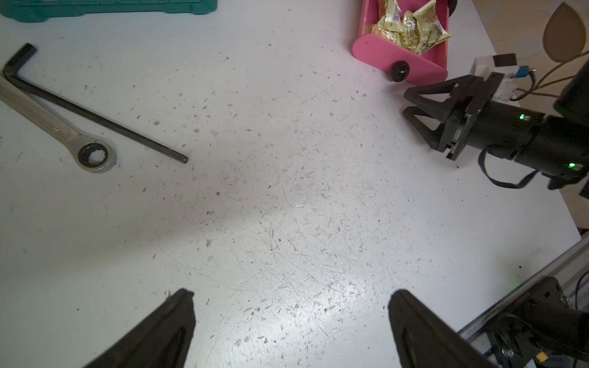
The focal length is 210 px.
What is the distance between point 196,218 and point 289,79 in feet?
0.75

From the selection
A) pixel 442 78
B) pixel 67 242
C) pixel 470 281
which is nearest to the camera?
pixel 67 242

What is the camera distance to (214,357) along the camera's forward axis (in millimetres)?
219

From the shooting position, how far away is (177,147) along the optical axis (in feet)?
0.82

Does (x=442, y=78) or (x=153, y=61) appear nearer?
(x=153, y=61)

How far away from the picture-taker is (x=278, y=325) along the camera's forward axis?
24.2 cm

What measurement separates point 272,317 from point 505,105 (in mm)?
372

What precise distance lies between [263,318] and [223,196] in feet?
0.47

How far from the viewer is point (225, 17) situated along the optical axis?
1.004ft

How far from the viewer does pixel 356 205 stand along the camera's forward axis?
30.3 centimetres

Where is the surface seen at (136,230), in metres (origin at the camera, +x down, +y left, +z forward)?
(0.048, 0.170, 0.222)

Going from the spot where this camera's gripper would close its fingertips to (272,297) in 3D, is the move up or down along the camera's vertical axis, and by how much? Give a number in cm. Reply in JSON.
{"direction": "down", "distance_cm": 7.8}

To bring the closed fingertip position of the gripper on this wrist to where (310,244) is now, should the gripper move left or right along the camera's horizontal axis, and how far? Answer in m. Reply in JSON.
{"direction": "right", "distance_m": 0.023}

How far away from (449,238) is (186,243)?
1.296ft

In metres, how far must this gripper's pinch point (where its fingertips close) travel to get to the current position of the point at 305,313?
0.19

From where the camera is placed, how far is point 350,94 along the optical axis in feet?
1.12

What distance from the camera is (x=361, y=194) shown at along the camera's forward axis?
310 mm

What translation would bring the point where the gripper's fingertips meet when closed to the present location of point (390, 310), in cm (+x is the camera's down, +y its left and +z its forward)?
(0.5, -4.5, 0.0)

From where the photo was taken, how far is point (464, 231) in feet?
1.15

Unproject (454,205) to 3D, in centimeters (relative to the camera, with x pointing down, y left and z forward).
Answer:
(3.7, -28.0, 35.8)

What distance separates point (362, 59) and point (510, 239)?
41.4 centimetres

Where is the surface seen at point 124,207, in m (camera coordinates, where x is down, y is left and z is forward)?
(0.025, 0.184, 0.223)

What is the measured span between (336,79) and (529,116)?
0.24 meters

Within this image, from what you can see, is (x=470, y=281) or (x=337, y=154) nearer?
(x=337, y=154)

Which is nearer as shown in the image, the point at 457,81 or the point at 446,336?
the point at 446,336

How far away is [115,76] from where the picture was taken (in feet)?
0.81

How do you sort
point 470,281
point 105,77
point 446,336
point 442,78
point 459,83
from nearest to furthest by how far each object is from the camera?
point 446,336 → point 105,77 → point 459,83 → point 470,281 → point 442,78
